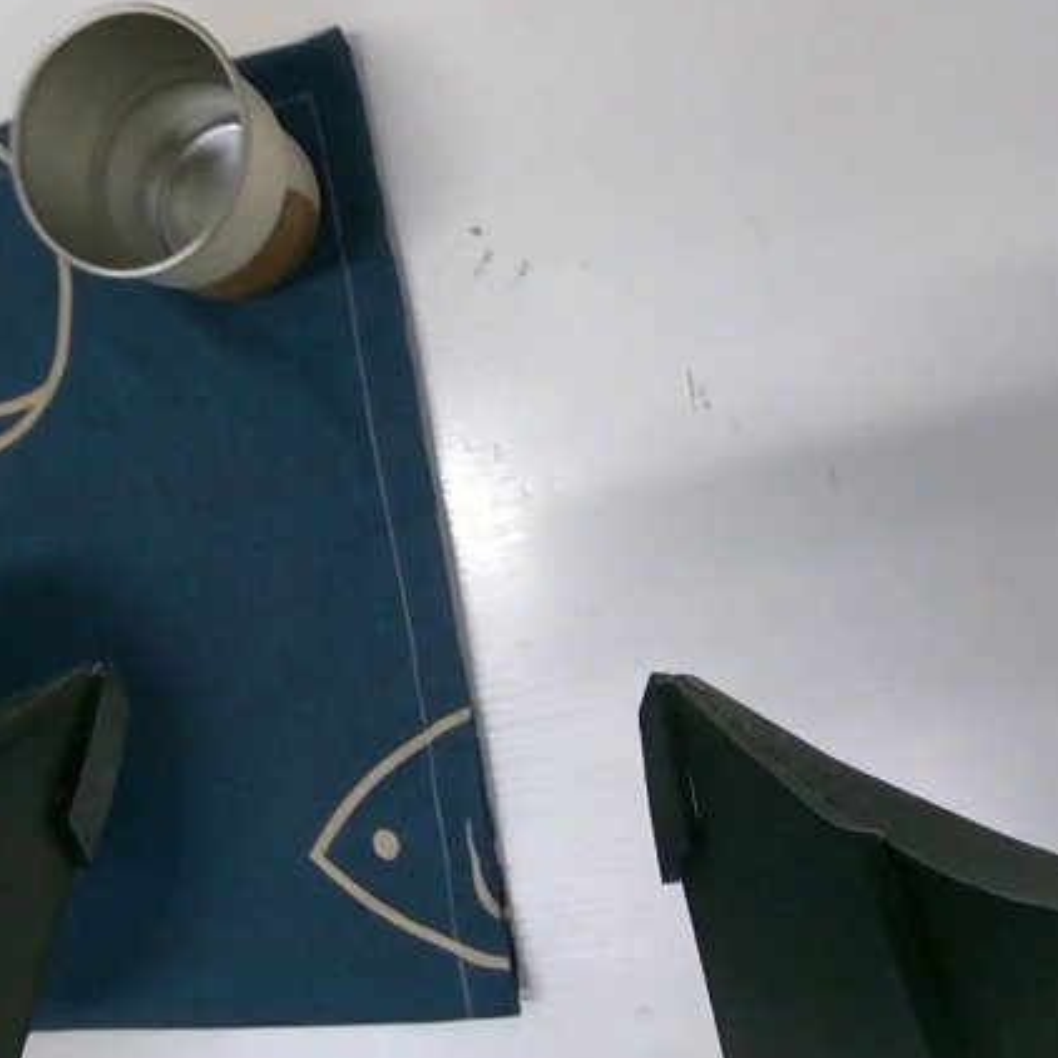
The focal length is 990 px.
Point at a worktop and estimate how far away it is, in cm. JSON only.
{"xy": [796, 352], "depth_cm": 32.6}
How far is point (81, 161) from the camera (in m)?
0.32
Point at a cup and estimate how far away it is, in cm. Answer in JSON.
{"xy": [149, 139], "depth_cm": 34.1}
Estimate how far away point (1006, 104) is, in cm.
30.4
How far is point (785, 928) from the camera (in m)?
0.10
